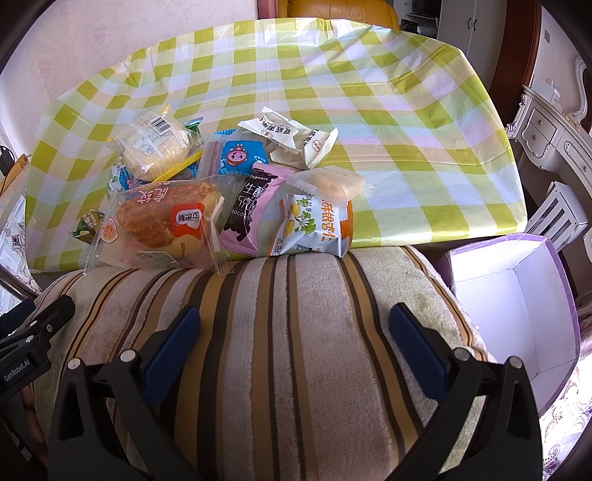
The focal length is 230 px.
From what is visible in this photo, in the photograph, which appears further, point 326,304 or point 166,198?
point 166,198

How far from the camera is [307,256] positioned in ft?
0.520

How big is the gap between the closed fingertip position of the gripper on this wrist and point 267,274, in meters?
0.027

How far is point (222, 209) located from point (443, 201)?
0.742 ft

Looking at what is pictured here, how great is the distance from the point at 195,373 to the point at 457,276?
0.257 metres

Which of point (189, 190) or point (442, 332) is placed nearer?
point (442, 332)

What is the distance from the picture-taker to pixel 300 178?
173mm

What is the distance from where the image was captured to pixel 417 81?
1.030 ft

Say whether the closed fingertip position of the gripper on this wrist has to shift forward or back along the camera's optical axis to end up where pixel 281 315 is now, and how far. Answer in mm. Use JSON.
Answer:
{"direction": "back", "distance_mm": 19}

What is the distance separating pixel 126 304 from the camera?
0.367 feet

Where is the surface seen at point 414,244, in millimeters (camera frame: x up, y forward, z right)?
(-1, 201, 117)

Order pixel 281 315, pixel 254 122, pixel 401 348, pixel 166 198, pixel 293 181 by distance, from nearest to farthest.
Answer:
pixel 401 348 → pixel 281 315 → pixel 166 198 → pixel 293 181 → pixel 254 122

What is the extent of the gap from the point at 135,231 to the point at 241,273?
8.5cm

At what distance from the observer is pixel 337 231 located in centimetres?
16.2

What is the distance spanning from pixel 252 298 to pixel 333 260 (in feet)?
0.199

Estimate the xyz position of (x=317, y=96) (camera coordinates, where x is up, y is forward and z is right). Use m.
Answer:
(0.273, 0.356, 0.041)

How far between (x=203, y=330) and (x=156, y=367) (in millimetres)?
44

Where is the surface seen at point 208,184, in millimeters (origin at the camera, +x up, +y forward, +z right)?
(46, 163, -67)

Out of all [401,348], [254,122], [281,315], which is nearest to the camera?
[401,348]

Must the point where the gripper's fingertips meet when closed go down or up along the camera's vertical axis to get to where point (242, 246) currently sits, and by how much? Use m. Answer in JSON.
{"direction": "up", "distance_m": 0.034}

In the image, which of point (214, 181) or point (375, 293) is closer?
point (375, 293)

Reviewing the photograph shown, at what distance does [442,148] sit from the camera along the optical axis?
0.271 metres

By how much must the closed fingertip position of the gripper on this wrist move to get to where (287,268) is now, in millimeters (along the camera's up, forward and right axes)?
(21, 16, -6)

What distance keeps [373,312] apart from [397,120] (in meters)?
0.337

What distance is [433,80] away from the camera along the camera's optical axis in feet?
0.947

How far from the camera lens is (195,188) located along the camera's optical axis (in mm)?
155

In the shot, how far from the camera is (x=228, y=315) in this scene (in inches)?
4.36
